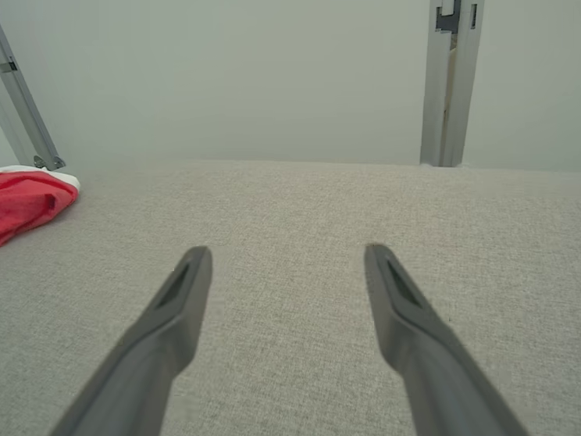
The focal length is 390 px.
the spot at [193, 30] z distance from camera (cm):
76
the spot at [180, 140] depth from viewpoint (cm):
91
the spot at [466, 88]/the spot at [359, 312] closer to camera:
spot at [359, 312]
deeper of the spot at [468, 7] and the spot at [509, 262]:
spot at [468, 7]
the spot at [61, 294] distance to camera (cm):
31
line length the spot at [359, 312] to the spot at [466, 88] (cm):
56
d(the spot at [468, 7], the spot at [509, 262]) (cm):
50
